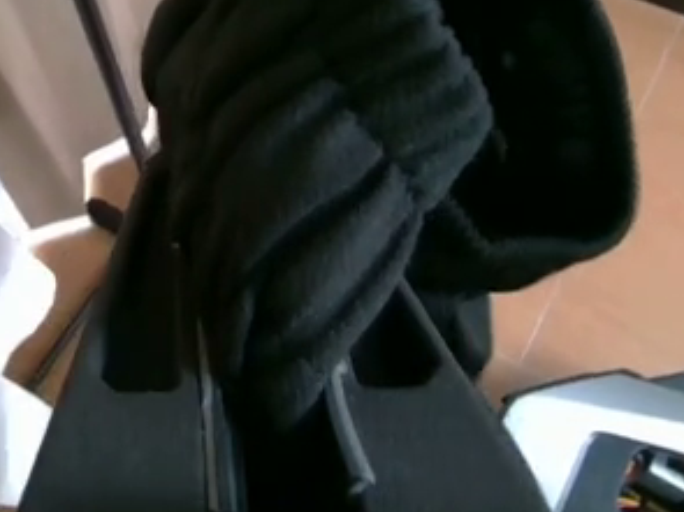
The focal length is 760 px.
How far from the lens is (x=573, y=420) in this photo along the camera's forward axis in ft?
3.382

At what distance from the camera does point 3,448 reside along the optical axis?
0.662 meters

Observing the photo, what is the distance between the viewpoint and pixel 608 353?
52.60 inches

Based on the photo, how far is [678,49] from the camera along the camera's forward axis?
5.125ft

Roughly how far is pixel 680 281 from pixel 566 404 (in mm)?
470

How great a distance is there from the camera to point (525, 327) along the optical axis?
1.343 metres

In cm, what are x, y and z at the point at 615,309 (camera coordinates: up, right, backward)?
(-8.2, 43.5, -136.7)

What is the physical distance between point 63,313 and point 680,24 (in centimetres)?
129.3

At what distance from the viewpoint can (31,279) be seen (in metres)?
0.892

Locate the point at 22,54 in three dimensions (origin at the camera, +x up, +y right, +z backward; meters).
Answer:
(0.297, -0.467, -1.030)

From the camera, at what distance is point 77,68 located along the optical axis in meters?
1.154

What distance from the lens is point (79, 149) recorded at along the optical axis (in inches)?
52.19

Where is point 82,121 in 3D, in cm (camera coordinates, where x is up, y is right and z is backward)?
(24.0, -46.0, -128.1)

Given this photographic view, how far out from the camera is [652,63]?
1549mm

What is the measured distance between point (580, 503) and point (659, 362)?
0.414m
